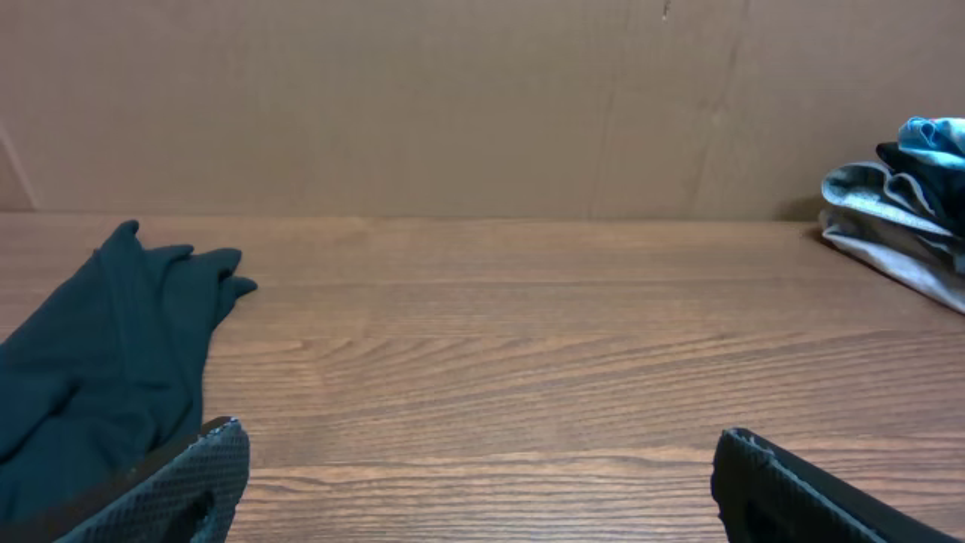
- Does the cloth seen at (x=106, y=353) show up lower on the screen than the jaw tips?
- No.
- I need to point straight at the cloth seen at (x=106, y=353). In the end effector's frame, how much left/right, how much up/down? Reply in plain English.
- Move the gripper 26.4 cm left and 12.7 cm down.
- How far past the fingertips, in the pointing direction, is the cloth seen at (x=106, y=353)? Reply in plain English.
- It's 20.8 cm.
